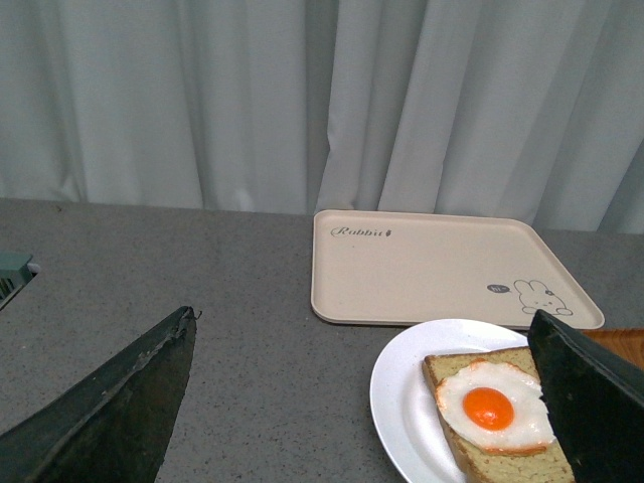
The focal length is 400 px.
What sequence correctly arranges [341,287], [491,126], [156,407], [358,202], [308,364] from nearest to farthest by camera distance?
[156,407] < [308,364] < [341,287] < [491,126] < [358,202]

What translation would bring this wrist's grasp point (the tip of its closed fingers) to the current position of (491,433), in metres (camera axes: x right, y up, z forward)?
(0.133, -0.138, 0.233)

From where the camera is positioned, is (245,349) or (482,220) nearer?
(245,349)

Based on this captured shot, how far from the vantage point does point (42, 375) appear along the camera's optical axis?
39.8 cm

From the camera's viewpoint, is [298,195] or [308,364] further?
[298,195]

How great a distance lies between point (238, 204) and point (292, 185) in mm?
105

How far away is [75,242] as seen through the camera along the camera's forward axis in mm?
599

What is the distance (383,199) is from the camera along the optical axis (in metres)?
0.687

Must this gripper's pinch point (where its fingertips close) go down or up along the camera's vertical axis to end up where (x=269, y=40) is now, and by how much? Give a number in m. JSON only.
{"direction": "up", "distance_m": 0.303}

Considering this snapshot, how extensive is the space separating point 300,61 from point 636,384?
0.579 metres

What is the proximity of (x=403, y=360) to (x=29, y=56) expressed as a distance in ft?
2.184

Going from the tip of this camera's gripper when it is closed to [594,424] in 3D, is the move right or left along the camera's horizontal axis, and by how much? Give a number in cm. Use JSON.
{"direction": "right", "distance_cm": 4.2}

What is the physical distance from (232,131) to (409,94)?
272 millimetres

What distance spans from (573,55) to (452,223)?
0.301 meters

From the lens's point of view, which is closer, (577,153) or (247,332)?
(247,332)

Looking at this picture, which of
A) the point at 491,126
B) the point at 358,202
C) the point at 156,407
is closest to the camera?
the point at 156,407

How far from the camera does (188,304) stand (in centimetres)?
49.8

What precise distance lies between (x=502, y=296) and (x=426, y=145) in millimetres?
254

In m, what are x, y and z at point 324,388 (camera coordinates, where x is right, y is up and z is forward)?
(0.003, -0.143, 0.405)

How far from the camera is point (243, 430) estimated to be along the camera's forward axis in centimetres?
36.2

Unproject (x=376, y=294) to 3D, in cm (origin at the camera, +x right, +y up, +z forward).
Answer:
(7.4, -6.3, 53.6)

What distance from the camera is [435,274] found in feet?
1.916

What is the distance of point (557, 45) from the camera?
1.804 feet

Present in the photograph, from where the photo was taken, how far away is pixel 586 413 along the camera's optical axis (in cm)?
7.8

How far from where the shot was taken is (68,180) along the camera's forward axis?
69.8 centimetres

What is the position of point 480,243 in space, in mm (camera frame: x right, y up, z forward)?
(264, 7, 666)

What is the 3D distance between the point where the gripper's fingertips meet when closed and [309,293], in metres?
0.432
